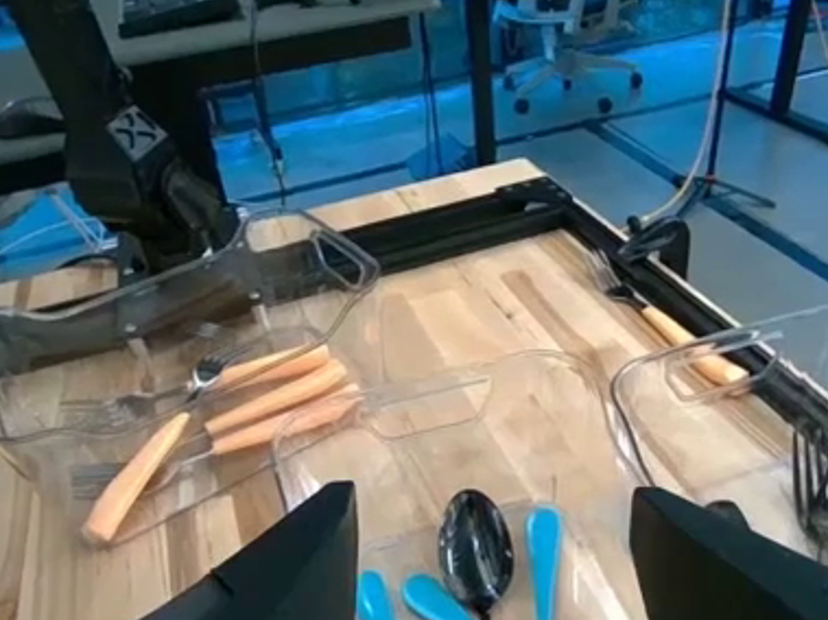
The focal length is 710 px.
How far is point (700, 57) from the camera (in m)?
3.72
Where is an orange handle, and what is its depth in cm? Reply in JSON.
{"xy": [123, 490], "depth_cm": 45.7}
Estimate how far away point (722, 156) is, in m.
2.89
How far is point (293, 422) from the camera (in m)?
0.51
